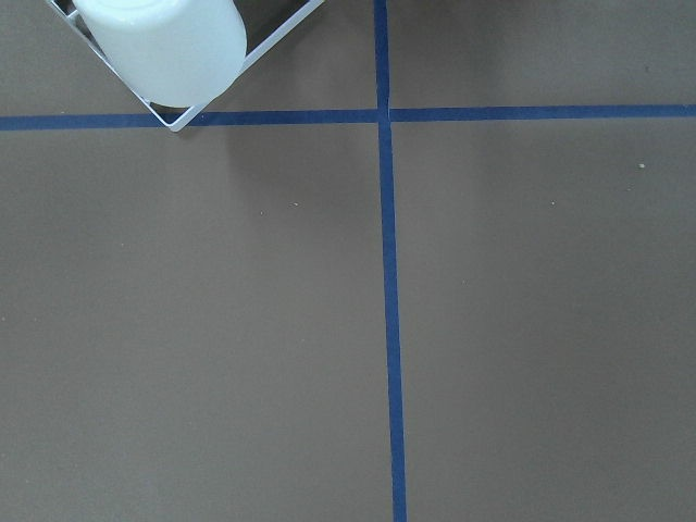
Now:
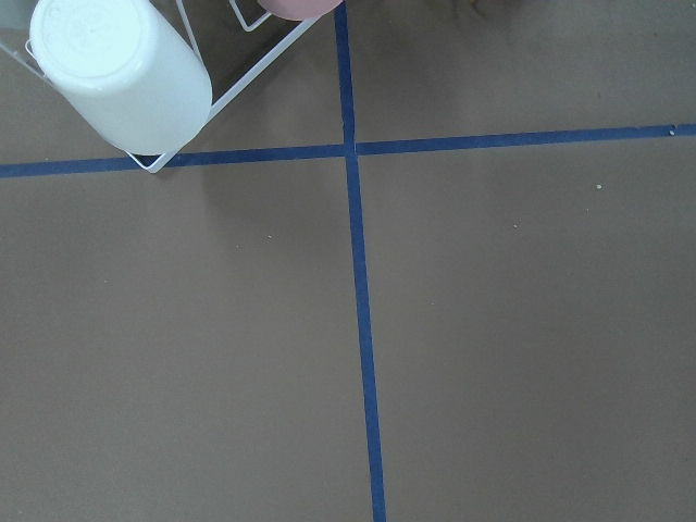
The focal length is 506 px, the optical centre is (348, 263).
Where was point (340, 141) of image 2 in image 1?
[374, 106]
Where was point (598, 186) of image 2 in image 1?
[641, 165]
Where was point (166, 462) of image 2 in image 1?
[180, 435]
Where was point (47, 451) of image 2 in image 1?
[56, 419]
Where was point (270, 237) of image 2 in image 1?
[295, 205]
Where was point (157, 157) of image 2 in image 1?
[183, 111]
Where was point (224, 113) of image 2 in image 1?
[254, 70]
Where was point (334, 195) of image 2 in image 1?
[364, 163]
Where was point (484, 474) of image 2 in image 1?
[508, 460]
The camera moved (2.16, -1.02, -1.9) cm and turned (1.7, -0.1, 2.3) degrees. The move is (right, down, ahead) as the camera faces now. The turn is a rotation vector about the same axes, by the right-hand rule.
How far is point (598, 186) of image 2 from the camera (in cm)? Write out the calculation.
Match in image 1: (641, 165)
Lens distortion: small
With the camera's turn undone = (641, 165) rotated by (-1.7, 0.1, -2.3) degrees = (637, 169)
Shift in x = 637 − 598 = 39 px
Pixels from centre = 637 − 348 = 289 px
Depth = (focal length × move right − pixels from centre × move ahead) / shift = (506 × 2.16 − 289 × (-1.9)) / 39 = (1092.96 − (-549.1)) / 39 = 1642.06 / 39 = 42.1 cm
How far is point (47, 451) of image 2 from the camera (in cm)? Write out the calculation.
Match in image 1: (56, 419)
Lens distortion: small
With the camera's turn undone = (56, 419) rotated by (-1.7, 0.1, -2.3) degrees = (61, 447)
Shift in x = 61 − 47 = 14 px
Pixels from centre = 61 − 348 = -287 px
Depth = (focal length × move right − pixels from centre × move ahead) / shift = (506 × 2.16 − (-287) × (-1.9)) / 14 = (1092.96 − 545.3) / 14 = 547.66 / 14 = 39.1 cm
